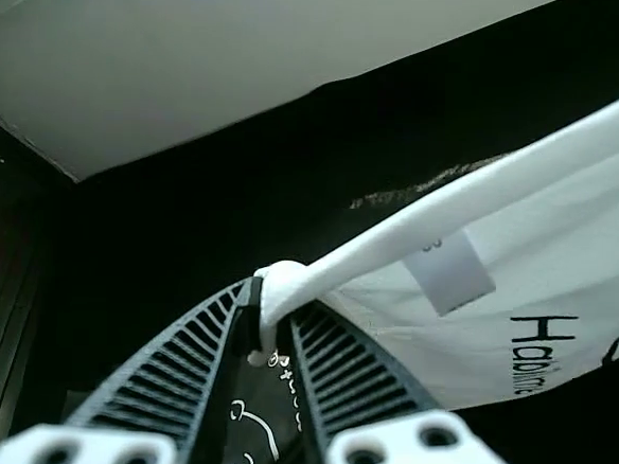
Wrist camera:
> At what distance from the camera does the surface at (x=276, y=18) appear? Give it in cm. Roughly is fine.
About 50 centimeters
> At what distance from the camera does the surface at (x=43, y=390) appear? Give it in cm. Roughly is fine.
About 51 centimeters
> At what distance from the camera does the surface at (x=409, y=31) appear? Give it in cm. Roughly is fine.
About 52 centimeters
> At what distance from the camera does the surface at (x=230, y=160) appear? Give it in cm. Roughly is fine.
About 58 centimeters
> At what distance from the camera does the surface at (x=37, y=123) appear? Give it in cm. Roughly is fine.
About 60 centimeters
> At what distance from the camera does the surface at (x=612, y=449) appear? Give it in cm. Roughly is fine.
About 32 centimeters
